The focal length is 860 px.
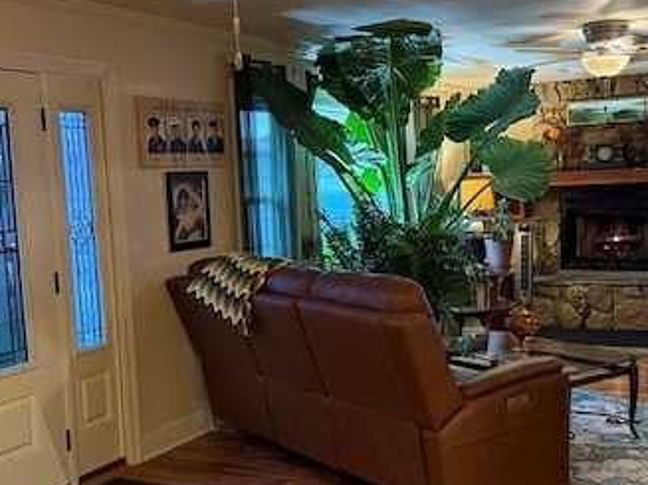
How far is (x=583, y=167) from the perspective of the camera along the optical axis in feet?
26.6

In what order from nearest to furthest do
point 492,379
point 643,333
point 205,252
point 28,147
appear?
1. point 492,379
2. point 28,147
3. point 205,252
4. point 643,333

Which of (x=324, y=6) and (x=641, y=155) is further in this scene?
(x=641, y=155)

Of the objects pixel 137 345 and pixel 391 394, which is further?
pixel 137 345

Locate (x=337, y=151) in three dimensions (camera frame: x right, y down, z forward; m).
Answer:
(0.09, -0.58, 5.49)

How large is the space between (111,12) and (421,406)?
262cm

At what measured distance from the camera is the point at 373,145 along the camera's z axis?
5786 mm

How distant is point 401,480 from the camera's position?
143 inches

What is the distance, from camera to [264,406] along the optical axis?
4.50 meters

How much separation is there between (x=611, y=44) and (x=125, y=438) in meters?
3.73

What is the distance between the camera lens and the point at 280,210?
5776 mm

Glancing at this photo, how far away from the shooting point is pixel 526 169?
547cm

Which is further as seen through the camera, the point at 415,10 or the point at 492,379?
the point at 415,10

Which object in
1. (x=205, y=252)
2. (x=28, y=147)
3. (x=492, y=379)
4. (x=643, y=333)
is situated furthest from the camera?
(x=643, y=333)

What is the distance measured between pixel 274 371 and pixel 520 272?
14.3ft

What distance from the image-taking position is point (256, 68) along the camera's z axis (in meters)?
5.29

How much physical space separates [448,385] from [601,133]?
17.9ft

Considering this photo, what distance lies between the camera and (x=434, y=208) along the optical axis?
5.72 metres

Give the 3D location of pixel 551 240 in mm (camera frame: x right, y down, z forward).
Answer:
(2254, -20, 8383)

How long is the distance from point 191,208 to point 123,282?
681 mm

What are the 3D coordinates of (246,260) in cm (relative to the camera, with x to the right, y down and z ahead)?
(-39, 9, 443)

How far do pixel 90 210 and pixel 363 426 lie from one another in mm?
1835

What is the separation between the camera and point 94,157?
449 cm
